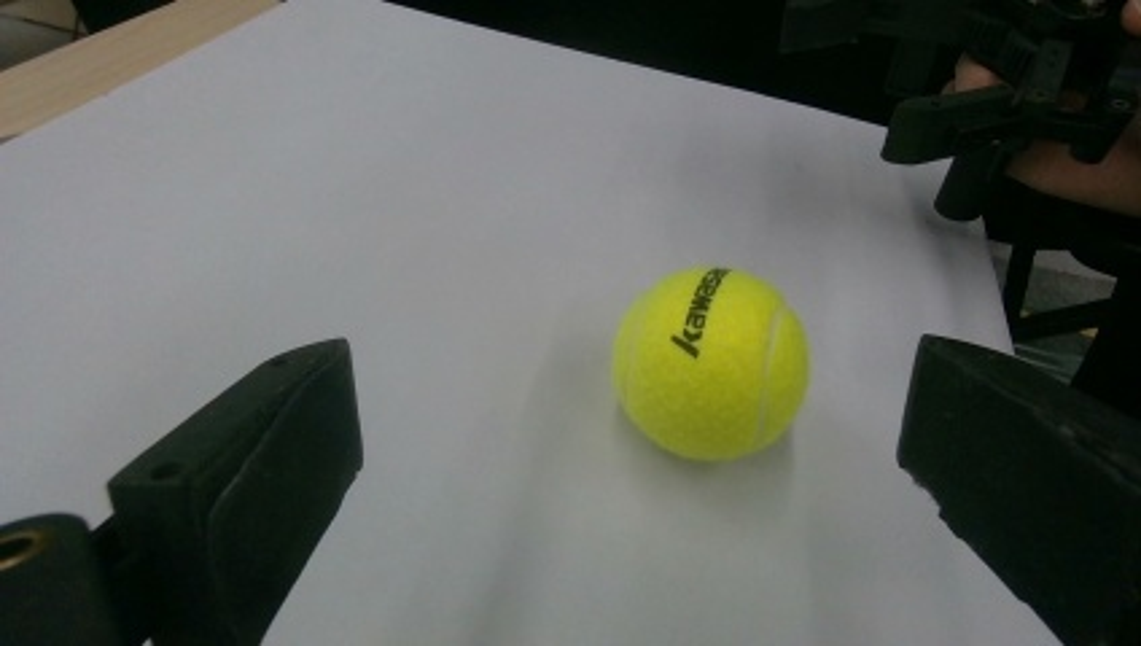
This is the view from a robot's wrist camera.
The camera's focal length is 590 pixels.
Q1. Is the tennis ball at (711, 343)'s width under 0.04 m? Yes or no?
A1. No

